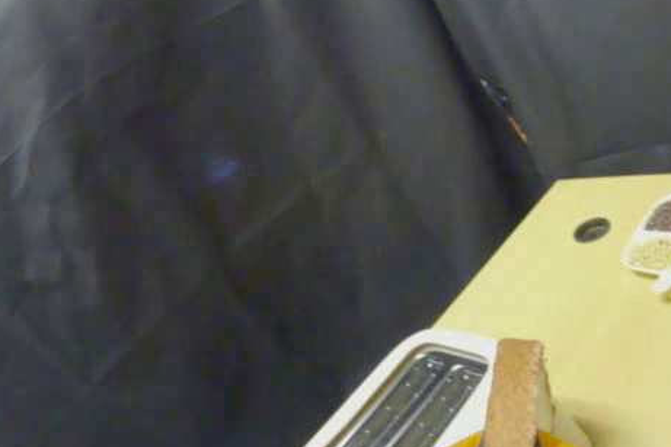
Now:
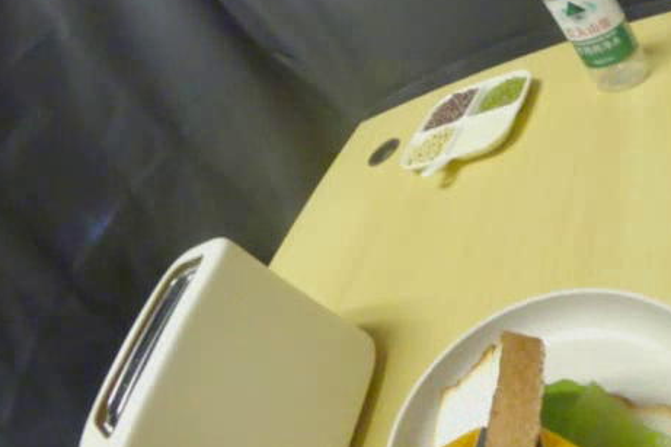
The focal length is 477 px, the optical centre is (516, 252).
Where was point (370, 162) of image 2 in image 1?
[575, 236]
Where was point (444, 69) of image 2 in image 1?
[655, 148]
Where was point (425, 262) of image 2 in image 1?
[645, 382]
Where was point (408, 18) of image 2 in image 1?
[640, 88]
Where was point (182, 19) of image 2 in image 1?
[397, 21]
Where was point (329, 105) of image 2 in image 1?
[525, 149]
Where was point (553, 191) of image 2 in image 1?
out of view
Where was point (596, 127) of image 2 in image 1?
out of view
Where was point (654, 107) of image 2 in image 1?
out of view
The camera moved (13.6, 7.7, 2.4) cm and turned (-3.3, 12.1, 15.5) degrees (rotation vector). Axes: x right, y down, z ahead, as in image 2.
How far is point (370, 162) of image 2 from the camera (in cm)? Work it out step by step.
Match in image 1: (575, 236)
Lens distortion: too large to triangulate
Depth ≈ 63.2 cm
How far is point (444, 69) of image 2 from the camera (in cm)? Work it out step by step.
Match in image 1: (655, 148)
Lens distortion: too large to triangulate
Depth ≈ 77.7 cm
